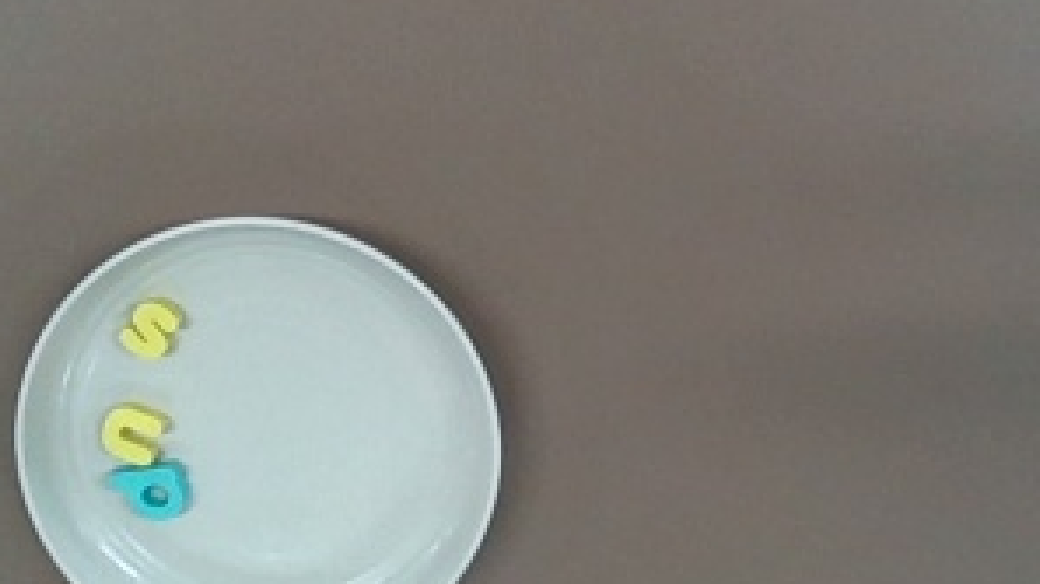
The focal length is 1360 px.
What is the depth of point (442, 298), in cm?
56.6
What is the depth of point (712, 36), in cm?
54.8
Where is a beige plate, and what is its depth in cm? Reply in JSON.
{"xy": [323, 470], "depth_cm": 57.5}
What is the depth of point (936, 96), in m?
0.55
